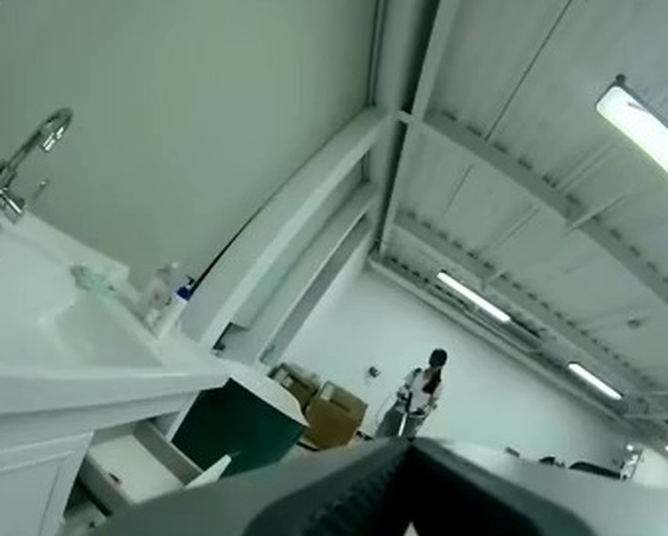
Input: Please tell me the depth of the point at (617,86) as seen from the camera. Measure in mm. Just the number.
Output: 850
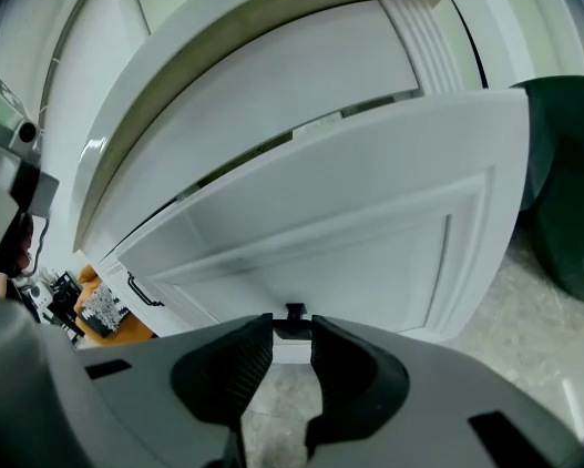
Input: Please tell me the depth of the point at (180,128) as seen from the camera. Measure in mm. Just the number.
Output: 138
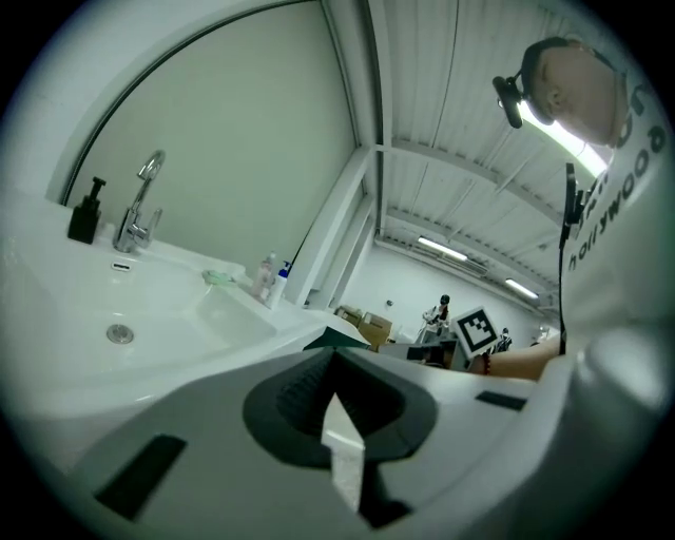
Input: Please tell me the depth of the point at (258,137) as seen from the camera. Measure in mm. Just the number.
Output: 657
